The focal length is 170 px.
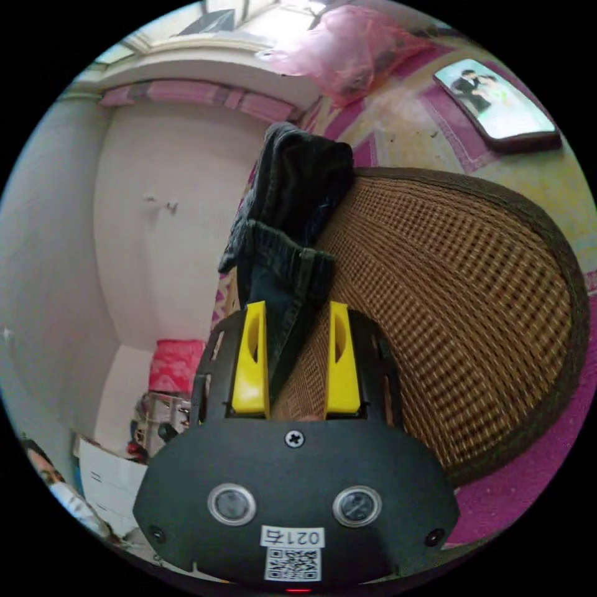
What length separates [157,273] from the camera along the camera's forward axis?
1.810m

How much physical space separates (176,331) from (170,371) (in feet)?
2.210

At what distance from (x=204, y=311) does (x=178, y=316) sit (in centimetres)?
47.2

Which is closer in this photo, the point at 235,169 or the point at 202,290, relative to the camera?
the point at 235,169

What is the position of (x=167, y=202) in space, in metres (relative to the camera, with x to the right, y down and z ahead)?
(-1.368, -1.058, 1.358)

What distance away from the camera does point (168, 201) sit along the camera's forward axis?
135.4cm

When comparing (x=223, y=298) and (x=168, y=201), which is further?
(x=223, y=298)

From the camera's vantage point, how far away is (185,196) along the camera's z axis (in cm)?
138.8

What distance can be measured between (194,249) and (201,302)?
792mm

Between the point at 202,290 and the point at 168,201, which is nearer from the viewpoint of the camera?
the point at 168,201

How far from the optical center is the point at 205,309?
2.358m

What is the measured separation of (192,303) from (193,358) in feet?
3.298

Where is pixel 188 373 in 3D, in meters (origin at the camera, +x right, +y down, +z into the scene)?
(-1.786, 1.121, 2.406)

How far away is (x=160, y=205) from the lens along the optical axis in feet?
4.429

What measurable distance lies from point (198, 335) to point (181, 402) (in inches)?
47.22

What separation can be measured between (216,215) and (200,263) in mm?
629

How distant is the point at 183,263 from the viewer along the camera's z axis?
6.088 feet

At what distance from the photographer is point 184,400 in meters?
2.312

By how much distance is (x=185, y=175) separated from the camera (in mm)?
1250

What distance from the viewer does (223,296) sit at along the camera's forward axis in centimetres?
227.0

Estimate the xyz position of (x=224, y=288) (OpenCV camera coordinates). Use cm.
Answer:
(-97.0, -20.5, 218.2)
